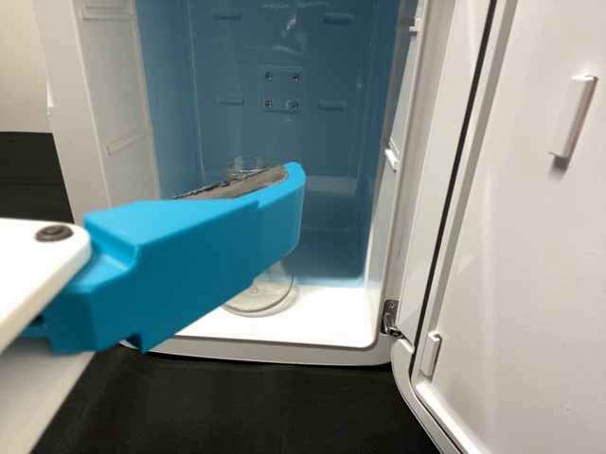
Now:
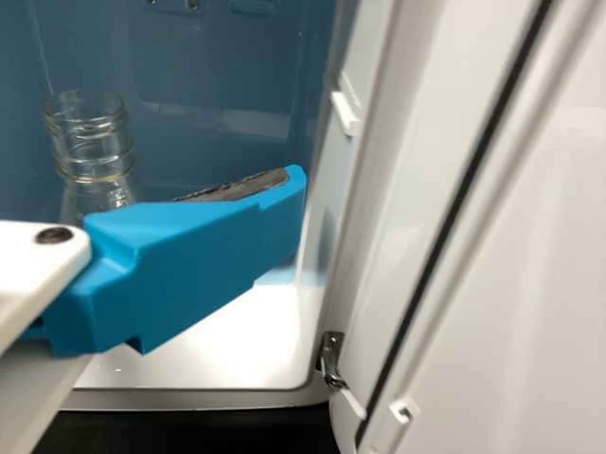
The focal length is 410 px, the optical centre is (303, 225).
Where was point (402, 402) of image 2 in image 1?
[435, 331]
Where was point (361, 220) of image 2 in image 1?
[402, 223]
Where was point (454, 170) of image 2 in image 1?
[444, 188]
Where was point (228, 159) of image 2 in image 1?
[314, 205]
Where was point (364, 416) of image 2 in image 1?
[413, 350]
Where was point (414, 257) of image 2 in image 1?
[430, 237]
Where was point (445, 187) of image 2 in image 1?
[441, 197]
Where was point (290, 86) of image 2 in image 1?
[356, 154]
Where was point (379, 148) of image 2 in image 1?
[408, 182]
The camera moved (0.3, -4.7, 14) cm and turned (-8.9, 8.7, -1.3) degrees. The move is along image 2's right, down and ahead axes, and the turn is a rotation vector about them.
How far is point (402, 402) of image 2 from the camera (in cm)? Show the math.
Same point in image 1: (435, 331)
Lens distortion: small
Corrected for the turn = (435, 331) rotated by (8.9, -8.7, 1.3) degrees = (365, 265)
Parallax in y = 265 - 402 = -137 px
Pixels from centre = 265 - 225 = 40 px
Depth = (focal length * move down - pixels from centre * move ahead) / parallax = (410 * (-4.7) - 40 * 14) / (-137) = (-1927 - 560) / (-137) = -2487 / (-137) = 18.2 cm
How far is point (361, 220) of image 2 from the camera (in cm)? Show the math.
Same point in image 1: (402, 223)
Lens distortion: small
Corrected for the turn = (402, 223) rotated by (8.9, -8.7, 1.3) degrees = (339, 161)
Parallax in y = 161 - 220 = -59 px
Pixels from centre = 161 - 225 = -64 px
Depth = (focal length * move down - pixels from centre * move ahead) / parallax = (410 * (-4.7) - (-64) * 14) / (-59) = (-1927 - (-896)) / (-59) = -1031 / (-59) = 17.5 cm
